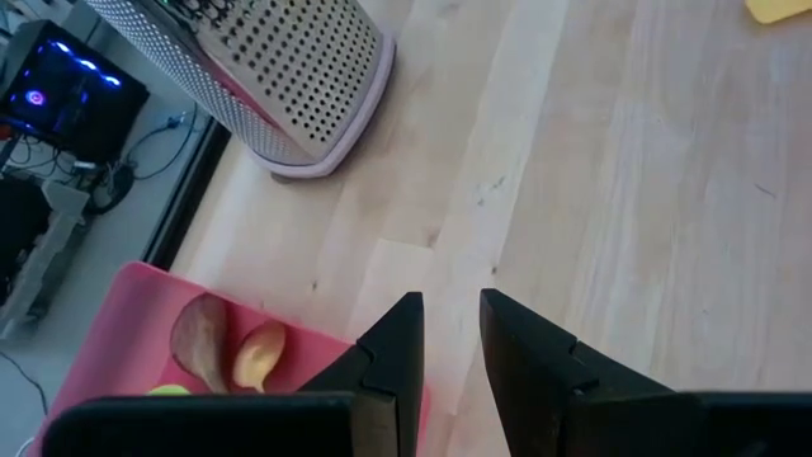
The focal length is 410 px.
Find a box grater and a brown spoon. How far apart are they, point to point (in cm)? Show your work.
Box grater: pixel (281, 62), depth ≈ 27.1 cm
Brown spoon: pixel (198, 330), depth ≈ 32.7 cm
Offset across the image ≈ 20.9 cm
Depth offset = 32.7 − 27.1 = 5.6 cm
Total distance = √(offset across the image² + depth offset²) = √(20.9² + 5.6²) = 21.6 cm
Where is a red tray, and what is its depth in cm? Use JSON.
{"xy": [124, 363], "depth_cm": 34.9}
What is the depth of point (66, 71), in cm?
200.7
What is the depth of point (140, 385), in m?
0.354
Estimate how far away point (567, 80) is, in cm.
29.9
